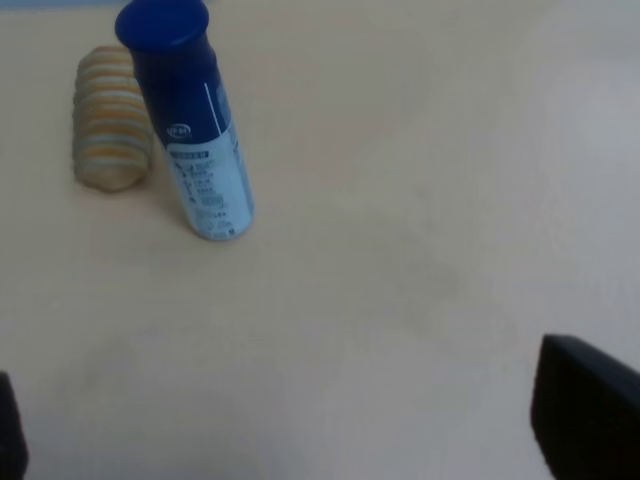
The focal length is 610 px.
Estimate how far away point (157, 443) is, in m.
0.37
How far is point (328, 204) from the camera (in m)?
0.47
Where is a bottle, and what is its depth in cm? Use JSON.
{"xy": [163, 32], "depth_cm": 31.3}
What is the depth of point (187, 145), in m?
0.37
